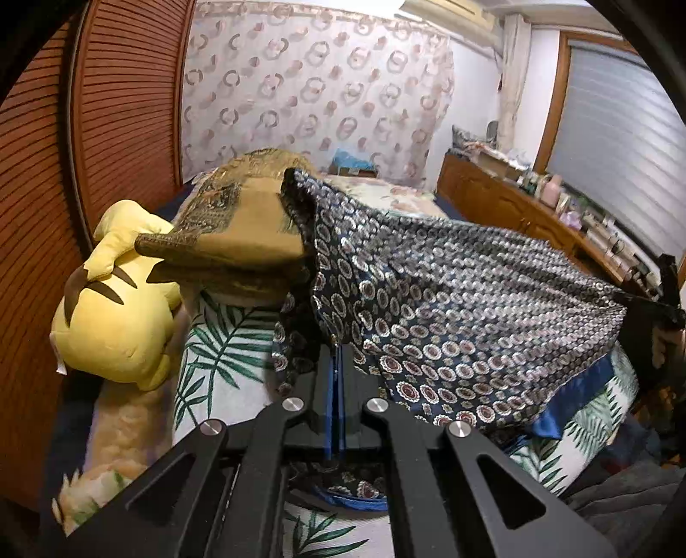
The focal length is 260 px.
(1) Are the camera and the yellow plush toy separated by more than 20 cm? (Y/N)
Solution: Y
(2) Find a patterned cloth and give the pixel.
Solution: 450,301
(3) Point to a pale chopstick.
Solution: no pale chopstick visible
